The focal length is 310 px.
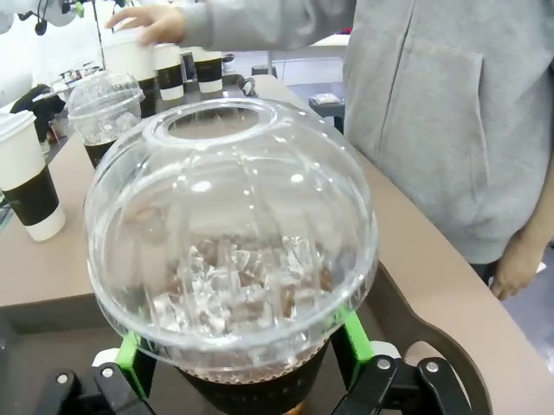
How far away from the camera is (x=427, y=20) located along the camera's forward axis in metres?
0.287

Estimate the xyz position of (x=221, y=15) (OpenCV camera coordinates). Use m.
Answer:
(-0.088, -0.313, 0.417)

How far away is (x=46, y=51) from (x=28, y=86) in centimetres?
154.4

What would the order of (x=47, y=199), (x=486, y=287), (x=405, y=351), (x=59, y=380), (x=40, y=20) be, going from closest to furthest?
(x=59, y=380) → (x=405, y=351) → (x=486, y=287) → (x=47, y=199) → (x=40, y=20)

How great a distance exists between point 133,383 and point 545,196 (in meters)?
0.451

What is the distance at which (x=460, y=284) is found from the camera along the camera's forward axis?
9.76 inches

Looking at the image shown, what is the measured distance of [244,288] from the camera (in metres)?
0.073

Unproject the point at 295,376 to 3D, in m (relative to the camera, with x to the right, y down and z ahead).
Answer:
(0.006, 0.055, 0.097)

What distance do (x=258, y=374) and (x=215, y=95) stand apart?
79.5 cm

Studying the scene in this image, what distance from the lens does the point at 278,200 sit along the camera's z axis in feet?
0.255

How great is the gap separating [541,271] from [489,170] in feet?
5.035

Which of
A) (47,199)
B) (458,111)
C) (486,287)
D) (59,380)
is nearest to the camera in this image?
(59,380)

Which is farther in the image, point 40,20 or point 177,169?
point 40,20

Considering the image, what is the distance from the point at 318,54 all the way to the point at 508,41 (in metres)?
1.814

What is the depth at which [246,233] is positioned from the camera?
76 mm

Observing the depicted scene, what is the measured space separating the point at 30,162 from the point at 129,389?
0.357 m

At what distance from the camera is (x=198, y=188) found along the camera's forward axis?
7.6 centimetres

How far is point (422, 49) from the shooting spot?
1.005ft

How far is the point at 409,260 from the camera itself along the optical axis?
0.914ft

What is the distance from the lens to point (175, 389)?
0.191 m

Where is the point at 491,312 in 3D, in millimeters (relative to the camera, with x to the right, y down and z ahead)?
(184, 84, 217)

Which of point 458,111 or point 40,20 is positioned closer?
point 458,111

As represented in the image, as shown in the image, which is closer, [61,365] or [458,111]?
[61,365]
